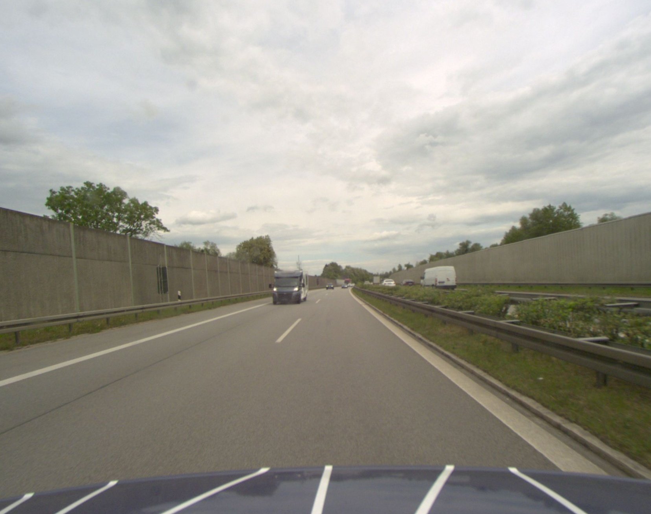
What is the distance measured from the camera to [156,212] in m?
48.4

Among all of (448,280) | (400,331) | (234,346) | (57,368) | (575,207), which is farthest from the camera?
(575,207)

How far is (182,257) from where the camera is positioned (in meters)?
25.0

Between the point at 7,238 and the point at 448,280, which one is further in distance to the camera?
the point at 448,280

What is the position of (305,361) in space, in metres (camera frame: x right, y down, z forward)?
(-0.44, 2.24, 7.47)

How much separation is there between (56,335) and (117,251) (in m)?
6.96

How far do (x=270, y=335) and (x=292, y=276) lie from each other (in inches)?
639

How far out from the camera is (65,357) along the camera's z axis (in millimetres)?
8600

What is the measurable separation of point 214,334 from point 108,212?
38131 millimetres

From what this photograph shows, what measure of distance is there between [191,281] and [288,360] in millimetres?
20466

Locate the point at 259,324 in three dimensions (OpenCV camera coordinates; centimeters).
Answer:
(-266, 277, 1430)

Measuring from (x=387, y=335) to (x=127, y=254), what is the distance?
14.6 meters

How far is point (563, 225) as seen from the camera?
241 feet

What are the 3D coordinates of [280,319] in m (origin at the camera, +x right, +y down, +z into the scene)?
(-2.06, 2.91, 16.32)

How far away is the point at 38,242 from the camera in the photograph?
515 inches

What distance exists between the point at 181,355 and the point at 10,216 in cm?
865

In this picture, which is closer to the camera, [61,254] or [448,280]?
[61,254]

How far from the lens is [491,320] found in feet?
26.4

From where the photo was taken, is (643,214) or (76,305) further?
(643,214)

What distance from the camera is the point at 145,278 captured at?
20.0 meters

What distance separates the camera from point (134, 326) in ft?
49.4

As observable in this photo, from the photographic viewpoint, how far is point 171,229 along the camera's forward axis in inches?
1947

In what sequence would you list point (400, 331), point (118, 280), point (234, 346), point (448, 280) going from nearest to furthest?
point (234, 346)
point (400, 331)
point (118, 280)
point (448, 280)
